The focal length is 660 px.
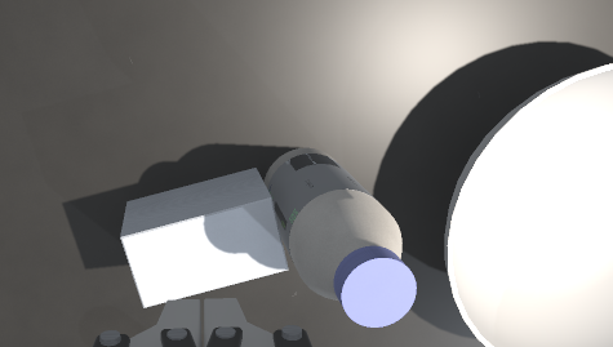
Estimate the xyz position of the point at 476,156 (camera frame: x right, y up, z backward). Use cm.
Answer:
(8.7, 0.8, -35.7)

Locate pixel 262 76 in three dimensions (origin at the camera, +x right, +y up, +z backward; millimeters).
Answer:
(-26, 55, -379)

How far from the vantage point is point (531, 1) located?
400 mm

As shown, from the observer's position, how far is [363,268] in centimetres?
25.5

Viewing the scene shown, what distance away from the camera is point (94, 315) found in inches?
15.55

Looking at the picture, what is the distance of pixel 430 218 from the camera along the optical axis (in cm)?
42.3

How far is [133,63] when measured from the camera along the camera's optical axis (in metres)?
0.36

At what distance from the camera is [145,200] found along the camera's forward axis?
0.37 meters

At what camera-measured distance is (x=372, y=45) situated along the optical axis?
0.39m

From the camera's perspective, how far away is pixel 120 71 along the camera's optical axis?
36.2 centimetres
